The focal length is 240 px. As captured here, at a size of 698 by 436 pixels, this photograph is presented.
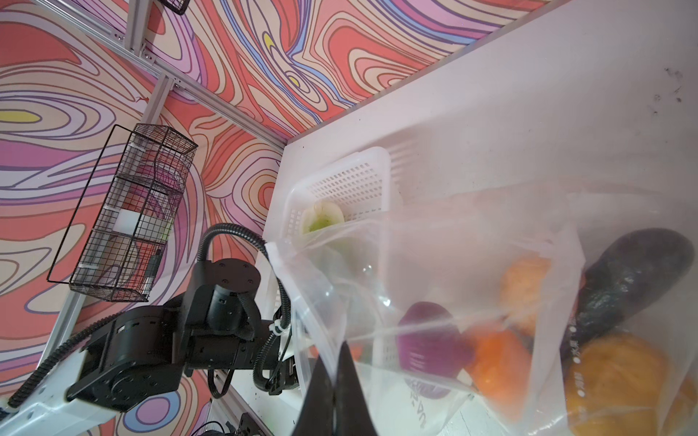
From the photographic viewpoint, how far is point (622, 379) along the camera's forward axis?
16.5 cm

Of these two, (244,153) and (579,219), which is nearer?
(579,219)

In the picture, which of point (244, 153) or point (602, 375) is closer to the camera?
point (602, 375)

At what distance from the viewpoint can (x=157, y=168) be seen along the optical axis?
2.053 feet

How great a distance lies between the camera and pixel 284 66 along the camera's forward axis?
61.1 centimetres

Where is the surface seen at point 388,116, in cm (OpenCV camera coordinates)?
(11.6, -20.9, 53.9)

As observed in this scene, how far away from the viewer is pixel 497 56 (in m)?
0.395

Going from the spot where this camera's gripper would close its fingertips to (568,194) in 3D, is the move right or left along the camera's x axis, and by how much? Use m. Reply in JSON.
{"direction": "right", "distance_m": 0.266}

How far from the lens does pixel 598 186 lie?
26.1 centimetres

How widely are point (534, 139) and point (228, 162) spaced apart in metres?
0.778

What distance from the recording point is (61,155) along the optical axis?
0.547 meters

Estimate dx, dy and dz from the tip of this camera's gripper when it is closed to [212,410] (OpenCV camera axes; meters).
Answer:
(-0.343, 0.458, 0.591)

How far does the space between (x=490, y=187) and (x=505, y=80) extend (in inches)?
6.58

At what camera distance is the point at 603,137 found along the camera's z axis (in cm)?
27.1

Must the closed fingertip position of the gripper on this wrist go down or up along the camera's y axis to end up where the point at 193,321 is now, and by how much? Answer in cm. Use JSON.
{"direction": "down", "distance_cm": 5.0}

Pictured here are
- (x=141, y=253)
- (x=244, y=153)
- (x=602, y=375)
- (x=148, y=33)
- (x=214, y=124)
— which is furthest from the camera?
(x=244, y=153)

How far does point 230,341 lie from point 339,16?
0.551m

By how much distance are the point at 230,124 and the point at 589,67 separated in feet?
2.760

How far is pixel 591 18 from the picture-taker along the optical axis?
31.6 cm

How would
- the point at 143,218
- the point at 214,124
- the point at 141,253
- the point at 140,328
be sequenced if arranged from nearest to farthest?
the point at 140,328 < the point at 143,218 < the point at 141,253 < the point at 214,124

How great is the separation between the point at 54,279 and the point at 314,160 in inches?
25.05

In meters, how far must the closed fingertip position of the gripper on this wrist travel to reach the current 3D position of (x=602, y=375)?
0.210

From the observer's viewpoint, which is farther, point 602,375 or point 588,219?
point 588,219

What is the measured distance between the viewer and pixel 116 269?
574 mm

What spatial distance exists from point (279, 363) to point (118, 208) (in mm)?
566

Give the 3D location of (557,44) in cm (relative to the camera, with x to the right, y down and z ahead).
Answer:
(30.6, -22.2, 33.5)

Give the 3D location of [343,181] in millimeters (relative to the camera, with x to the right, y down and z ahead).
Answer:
(15, -62, 457)
